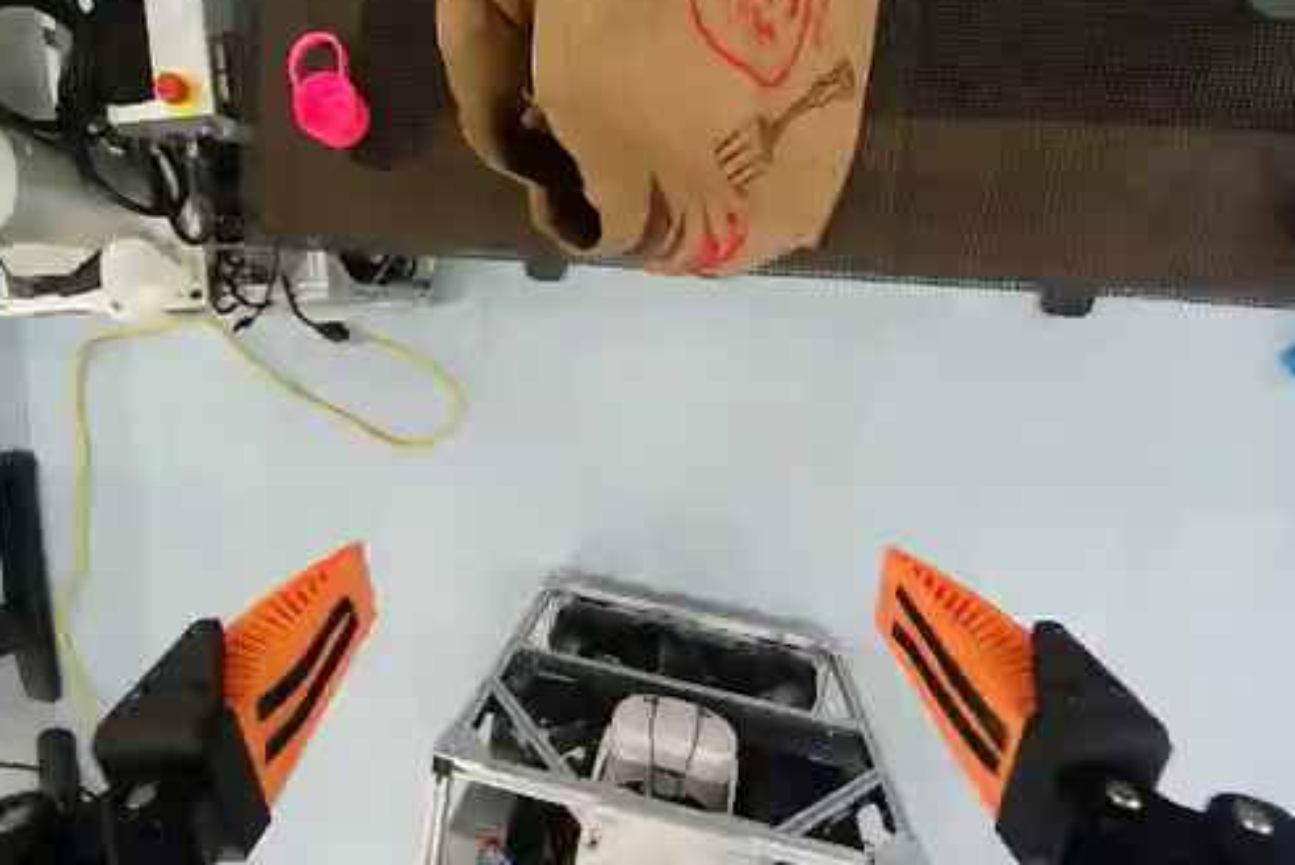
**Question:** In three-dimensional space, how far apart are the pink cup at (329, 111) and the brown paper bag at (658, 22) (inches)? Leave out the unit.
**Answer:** 13.7

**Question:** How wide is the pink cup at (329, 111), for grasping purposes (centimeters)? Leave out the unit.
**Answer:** 5.0

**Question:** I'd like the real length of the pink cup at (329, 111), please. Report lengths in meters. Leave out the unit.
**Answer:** 0.092

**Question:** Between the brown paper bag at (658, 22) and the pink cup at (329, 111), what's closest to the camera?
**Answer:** brown paper bag

